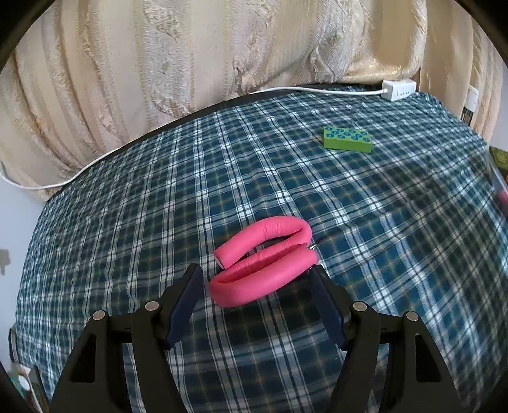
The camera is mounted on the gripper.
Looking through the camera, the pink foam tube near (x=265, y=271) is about 11 cm away.
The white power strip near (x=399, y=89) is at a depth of 28 cm.
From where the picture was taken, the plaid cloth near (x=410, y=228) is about 13 cm away.
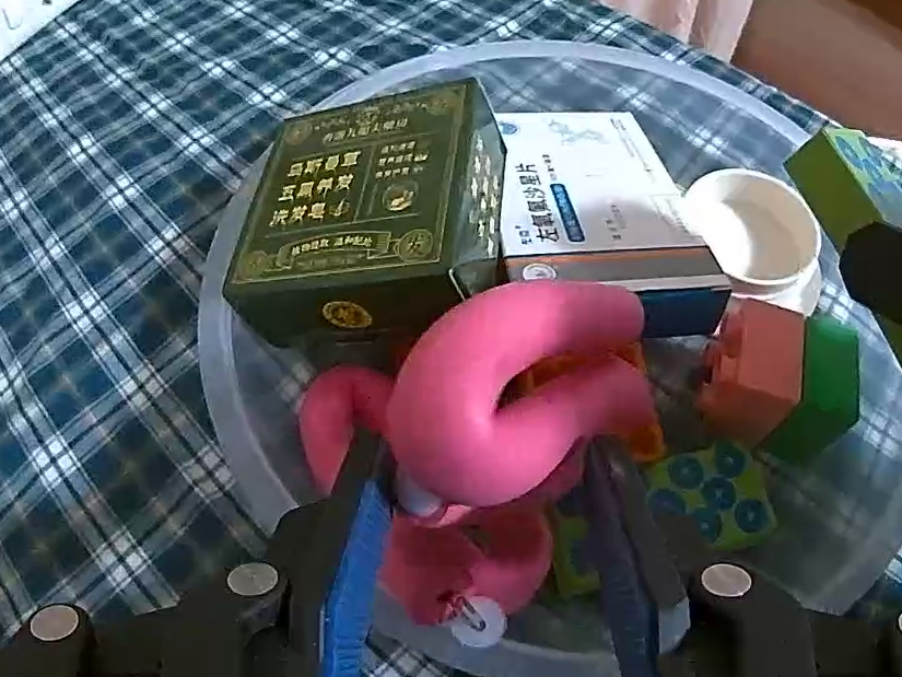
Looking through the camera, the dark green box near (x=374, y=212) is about 16 cm away.
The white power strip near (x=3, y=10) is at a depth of 28 cm.
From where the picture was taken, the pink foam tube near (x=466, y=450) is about 10 cm away.
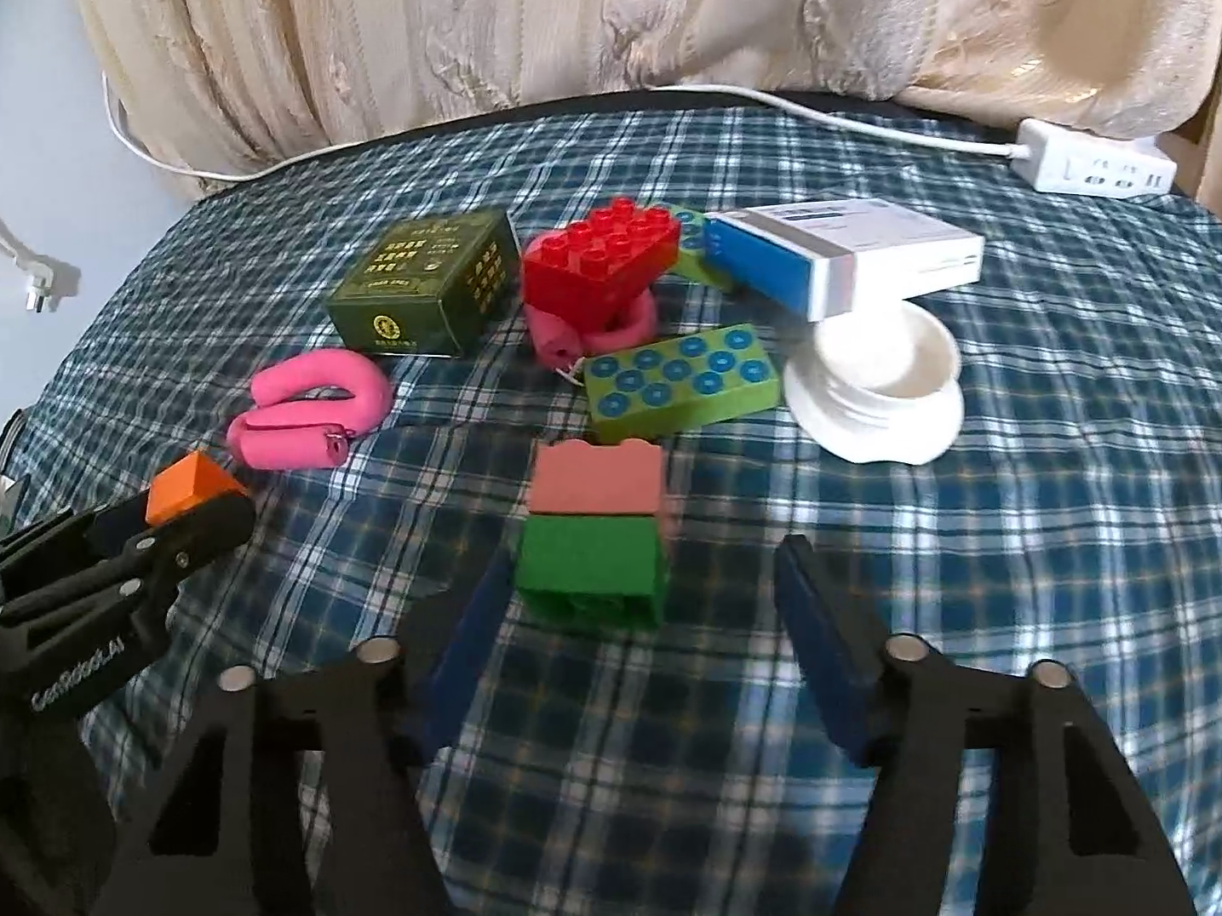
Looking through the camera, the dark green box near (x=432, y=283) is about 18 cm away.
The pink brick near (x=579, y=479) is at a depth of 12 cm.
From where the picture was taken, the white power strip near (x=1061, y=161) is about 24 cm away.
